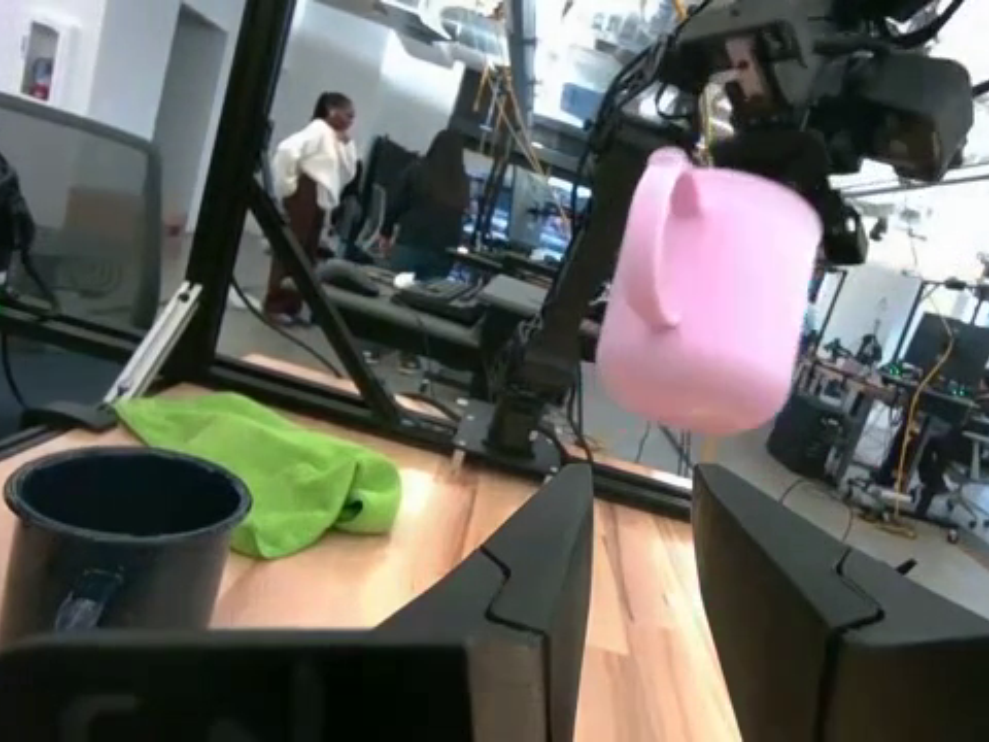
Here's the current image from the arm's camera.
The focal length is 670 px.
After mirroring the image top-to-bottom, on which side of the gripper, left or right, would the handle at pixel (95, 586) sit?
Left

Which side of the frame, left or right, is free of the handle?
Right

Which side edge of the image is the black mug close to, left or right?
Left

